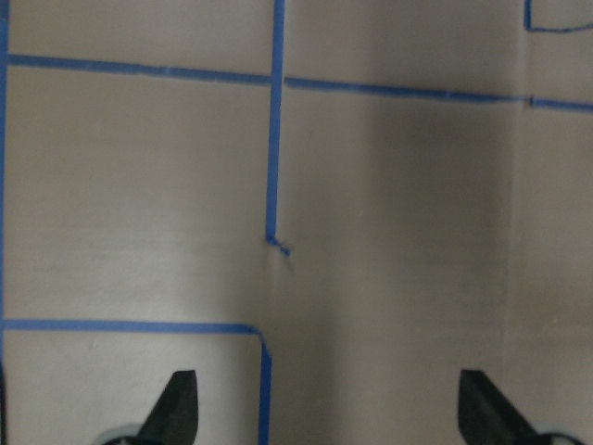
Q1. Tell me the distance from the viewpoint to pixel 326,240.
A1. I'd say 409 mm.

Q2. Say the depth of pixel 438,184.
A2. It's roughly 419 mm from the lens.

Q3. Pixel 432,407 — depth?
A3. The camera is 426 mm from pixel 432,407.

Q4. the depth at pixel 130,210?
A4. About 389 mm from the camera.

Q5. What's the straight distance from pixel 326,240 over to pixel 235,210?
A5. Around 90 mm.

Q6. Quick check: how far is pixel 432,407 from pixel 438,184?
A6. Around 220 mm.

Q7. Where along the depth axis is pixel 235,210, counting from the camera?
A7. Somewhere near 399 mm.

